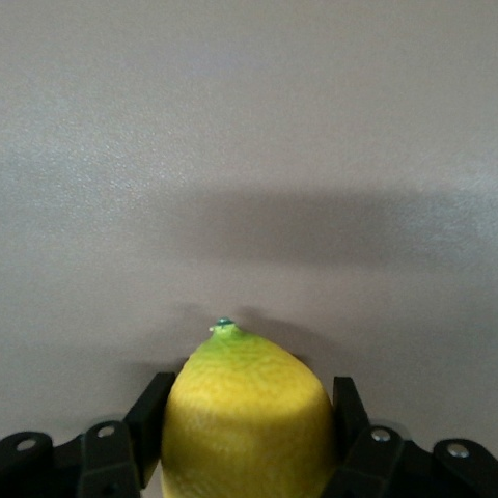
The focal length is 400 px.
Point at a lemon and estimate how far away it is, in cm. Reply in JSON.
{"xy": [249, 422], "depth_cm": 11.9}
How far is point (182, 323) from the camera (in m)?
0.159
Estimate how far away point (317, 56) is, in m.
0.150
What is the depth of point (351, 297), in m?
0.163
